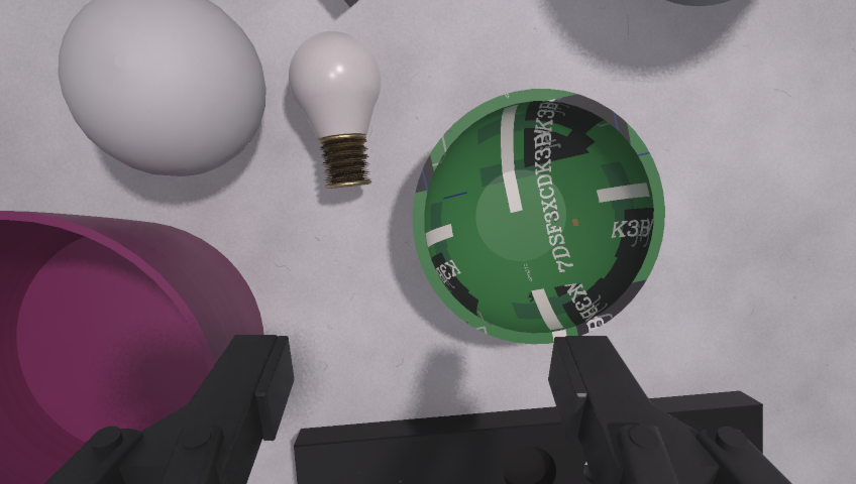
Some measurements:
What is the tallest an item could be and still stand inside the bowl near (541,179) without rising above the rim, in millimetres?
27 millimeters
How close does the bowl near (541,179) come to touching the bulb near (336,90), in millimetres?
18 millimeters
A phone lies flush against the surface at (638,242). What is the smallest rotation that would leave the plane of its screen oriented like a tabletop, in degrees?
72 degrees
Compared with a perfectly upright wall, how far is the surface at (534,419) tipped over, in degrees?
1 degree
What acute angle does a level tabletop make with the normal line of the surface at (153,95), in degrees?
67 degrees
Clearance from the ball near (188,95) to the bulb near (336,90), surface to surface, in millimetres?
8 millimeters
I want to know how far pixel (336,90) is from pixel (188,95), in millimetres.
44 millimeters
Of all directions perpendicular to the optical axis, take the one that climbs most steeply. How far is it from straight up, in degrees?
84 degrees
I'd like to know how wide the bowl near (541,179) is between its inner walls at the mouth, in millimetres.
77 millimeters
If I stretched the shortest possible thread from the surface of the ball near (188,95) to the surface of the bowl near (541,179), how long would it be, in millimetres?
54 millimeters
